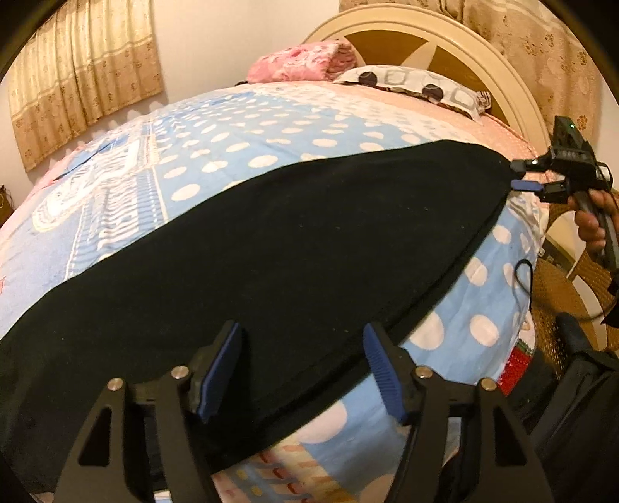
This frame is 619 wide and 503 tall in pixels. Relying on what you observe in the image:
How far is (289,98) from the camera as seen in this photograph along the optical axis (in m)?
0.54

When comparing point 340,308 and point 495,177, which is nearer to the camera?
point 340,308

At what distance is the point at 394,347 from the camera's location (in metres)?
0.09

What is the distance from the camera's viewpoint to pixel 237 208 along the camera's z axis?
0.17m

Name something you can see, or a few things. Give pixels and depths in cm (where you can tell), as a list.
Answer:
- cream headboard (483, 58)
- wicker chair (561, 294)
- blue polka-dot blanket (232, 147): 28.5 cm
- spotted pillow (418, 83): 59.5 cm
- pink pillow (301, 64): 87.7 cm

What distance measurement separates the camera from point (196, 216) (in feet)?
0.53

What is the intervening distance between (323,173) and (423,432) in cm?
19.7

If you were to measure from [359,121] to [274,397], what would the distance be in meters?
0.43

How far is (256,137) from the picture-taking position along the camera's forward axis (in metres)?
0.30

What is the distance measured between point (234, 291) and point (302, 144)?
0.22 m

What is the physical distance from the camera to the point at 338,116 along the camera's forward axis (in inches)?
15.05

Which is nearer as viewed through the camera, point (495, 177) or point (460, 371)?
point (460, 371)

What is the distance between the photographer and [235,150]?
0.28 meters

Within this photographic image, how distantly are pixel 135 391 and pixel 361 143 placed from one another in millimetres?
329

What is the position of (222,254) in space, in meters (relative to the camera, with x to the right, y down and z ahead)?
(-0.050, -0.006, 0.141)

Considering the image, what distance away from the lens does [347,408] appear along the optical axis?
0.343 ft

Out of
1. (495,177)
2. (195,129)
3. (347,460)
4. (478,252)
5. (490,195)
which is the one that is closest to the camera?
(347,460)

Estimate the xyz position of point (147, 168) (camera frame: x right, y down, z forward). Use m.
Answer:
(-0.236, -0.147, 0.281)
